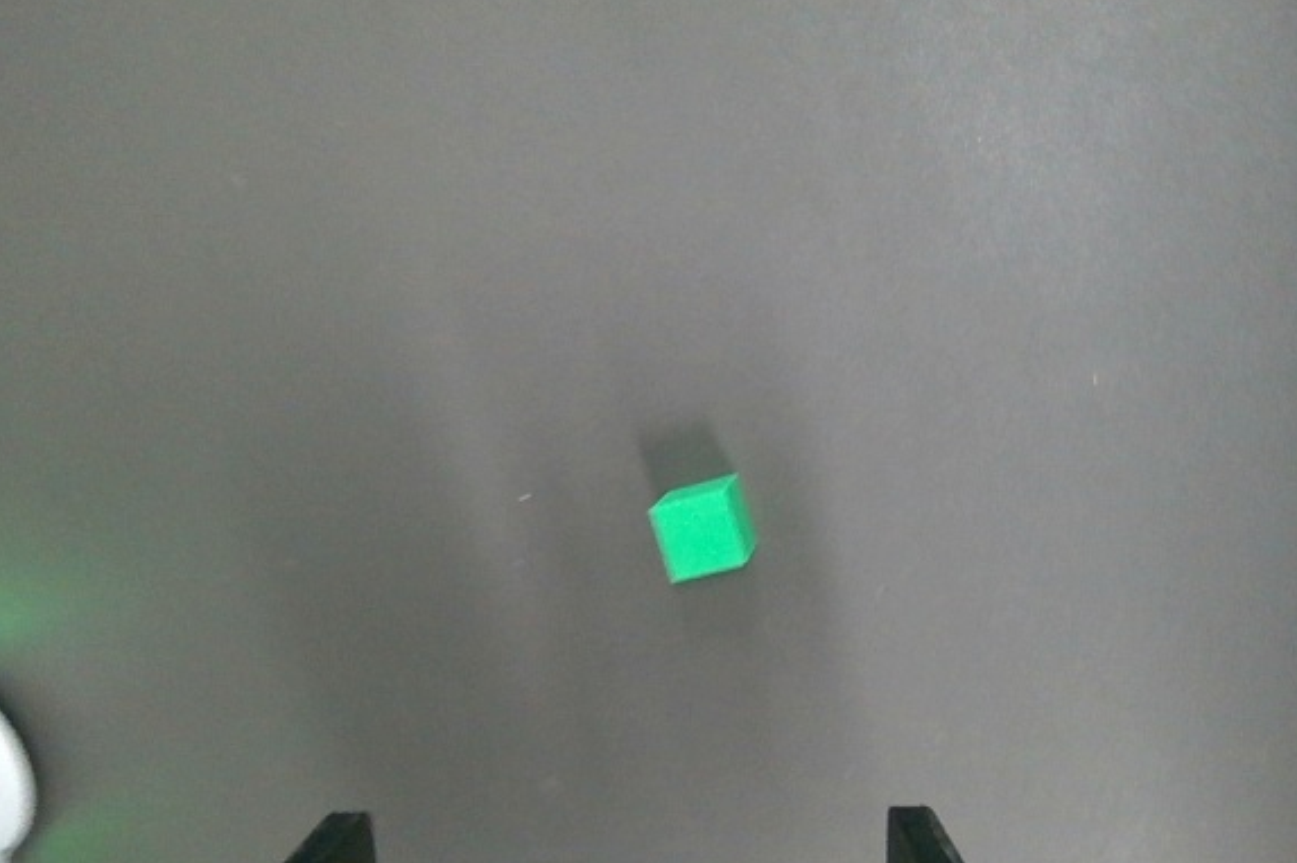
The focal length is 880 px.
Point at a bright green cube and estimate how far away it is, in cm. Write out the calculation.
Position in the image: (699, 520)
Endpoints: (691, 487), (715, 572)
Size in the image = √((715 − 691)² + (572 − 487)²) = 88 px
True size ≈ 4.0 cm
Distance from the camera = focal length × true size / size in the image = 880 × 4.0 / 88 = 40.0 cm
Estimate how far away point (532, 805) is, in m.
0.481
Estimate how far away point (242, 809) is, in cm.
52.3
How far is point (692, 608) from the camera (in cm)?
43.5
